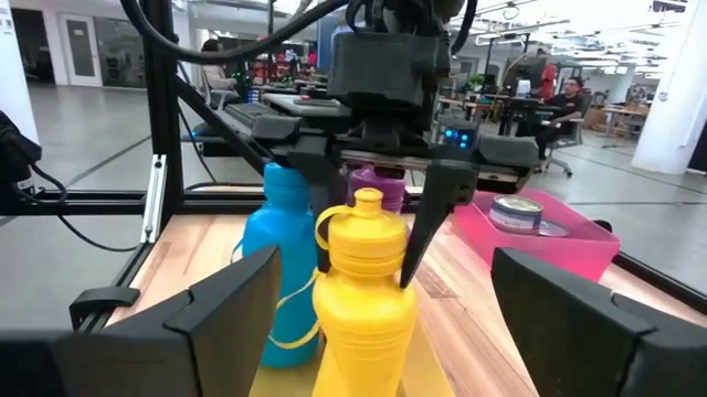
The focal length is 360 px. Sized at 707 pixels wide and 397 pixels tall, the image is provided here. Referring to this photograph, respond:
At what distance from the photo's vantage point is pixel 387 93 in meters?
0.181

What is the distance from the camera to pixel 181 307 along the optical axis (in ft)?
0.219

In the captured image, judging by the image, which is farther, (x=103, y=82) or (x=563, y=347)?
(x=103, y=82)

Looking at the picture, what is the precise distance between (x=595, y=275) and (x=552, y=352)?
22.09 inches

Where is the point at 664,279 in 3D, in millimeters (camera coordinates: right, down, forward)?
(455, 117, 520)

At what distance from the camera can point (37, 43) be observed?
471.8 cm

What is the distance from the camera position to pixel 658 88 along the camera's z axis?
16.563 feet

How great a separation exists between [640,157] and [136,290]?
266.13 inches

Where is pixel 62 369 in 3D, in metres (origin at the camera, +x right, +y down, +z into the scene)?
(-0.030, 0.017, 0.036)

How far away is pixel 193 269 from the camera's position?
470 millimetres

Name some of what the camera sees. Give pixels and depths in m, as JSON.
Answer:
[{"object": "yellow bottle", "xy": [365, 298], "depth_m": 0.210}, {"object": "blue bottle", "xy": [289, 234], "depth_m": 0.290}]

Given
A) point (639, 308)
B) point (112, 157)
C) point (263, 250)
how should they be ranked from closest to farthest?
point (639, 308), point (263, 250), point (112, 157)

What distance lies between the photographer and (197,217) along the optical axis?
24.76 inches

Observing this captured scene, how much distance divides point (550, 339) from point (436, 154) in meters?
0.164

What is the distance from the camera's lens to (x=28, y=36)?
15.332 ft

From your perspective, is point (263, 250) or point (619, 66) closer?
point (263, 250)

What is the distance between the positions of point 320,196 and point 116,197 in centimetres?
53.7

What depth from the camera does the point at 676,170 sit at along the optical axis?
506.7 cm
